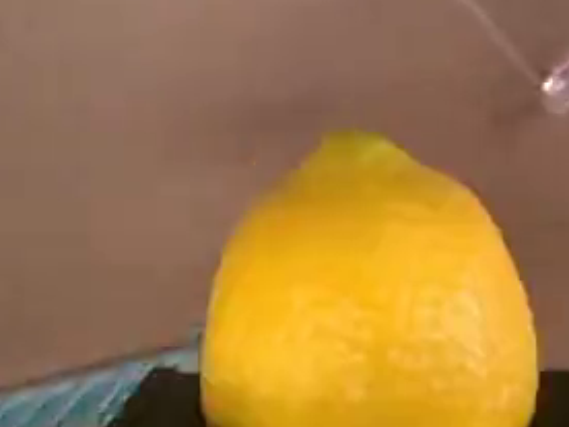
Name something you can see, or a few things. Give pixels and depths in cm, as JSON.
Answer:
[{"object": "lemon", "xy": [367, 370], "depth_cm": 11.2}]

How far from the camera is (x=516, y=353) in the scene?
120 millimetres

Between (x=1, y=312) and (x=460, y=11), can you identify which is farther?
(x=1, y=312)

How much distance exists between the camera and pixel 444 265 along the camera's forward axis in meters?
0.117

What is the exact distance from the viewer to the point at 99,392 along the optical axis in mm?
379

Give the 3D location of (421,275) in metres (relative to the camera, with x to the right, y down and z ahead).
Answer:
(0.020, 0.009, 0.116)

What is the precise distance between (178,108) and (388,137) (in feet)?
0.327

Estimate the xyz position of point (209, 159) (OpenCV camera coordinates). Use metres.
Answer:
(-0.034, -0.026, 0.391)

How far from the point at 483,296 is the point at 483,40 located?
269mm

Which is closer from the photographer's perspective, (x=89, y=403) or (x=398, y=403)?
(x=398, y=403)

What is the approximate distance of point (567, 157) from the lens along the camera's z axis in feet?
1.226

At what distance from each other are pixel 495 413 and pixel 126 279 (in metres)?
0.314

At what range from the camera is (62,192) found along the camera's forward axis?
1.319ft

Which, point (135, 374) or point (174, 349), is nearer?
point (135, 374)

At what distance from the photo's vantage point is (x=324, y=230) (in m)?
0.121

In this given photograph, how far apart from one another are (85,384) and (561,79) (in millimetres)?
266

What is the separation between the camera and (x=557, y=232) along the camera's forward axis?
38.4 centimetres

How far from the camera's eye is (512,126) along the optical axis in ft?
1.221
